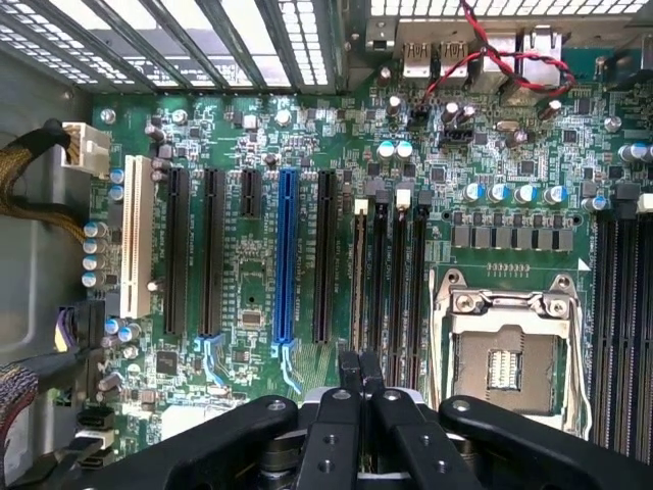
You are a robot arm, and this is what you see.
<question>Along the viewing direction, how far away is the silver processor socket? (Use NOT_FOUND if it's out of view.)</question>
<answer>20.6 cm.</answer>
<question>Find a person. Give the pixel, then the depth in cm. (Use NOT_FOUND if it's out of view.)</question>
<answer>NOT_FOUND</answer>
